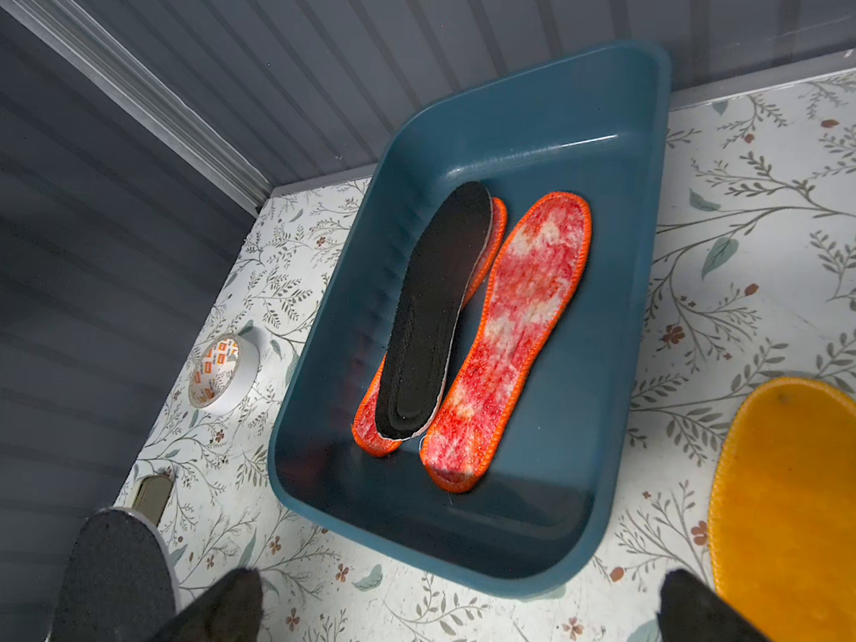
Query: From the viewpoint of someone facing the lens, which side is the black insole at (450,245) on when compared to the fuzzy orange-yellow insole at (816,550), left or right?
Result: right
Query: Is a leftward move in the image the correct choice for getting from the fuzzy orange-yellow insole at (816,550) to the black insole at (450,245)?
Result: yes
